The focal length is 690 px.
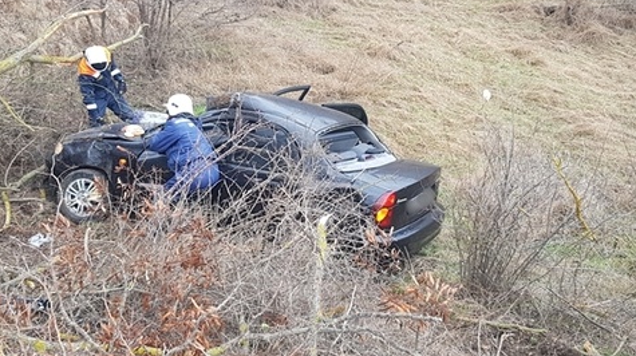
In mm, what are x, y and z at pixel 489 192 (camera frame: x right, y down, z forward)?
(1465, 120, 5912)

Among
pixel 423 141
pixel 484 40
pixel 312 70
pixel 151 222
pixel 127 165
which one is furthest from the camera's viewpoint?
pixel 484 40

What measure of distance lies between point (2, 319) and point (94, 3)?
775cm

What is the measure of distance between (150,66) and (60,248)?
759 cm

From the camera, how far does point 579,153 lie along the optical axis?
10.2 metres

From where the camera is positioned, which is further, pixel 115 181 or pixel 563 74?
pixel 563 74

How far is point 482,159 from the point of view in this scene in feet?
31.2

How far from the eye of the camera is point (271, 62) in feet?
39.5

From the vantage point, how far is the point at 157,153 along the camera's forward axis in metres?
7.05

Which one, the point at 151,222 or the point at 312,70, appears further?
the point at 312,70

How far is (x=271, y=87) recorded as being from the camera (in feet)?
36.4

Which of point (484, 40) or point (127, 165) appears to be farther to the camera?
point (484, 40)

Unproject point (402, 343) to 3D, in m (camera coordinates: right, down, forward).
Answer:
(0.50, 0.97, 4.10)

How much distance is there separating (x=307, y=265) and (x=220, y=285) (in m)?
0.64

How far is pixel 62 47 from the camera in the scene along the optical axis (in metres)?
10.4

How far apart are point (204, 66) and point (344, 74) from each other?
238 centimetres

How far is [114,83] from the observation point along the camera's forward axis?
333 inches

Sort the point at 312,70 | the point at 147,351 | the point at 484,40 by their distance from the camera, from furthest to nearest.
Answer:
the point at 484,40 → the point at 312,70 → the point at 147,351

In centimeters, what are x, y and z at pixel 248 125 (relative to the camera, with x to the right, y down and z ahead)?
(-68, -52, 679)

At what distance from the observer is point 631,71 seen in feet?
44.6

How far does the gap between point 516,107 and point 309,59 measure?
3680 millimetres

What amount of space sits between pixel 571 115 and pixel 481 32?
4.48m

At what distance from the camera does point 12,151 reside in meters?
7.72
